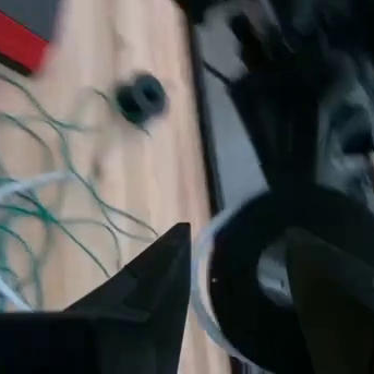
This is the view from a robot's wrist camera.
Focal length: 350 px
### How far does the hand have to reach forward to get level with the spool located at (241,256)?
Roughly 24 millimeters

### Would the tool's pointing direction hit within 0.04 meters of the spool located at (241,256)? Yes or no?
Yes

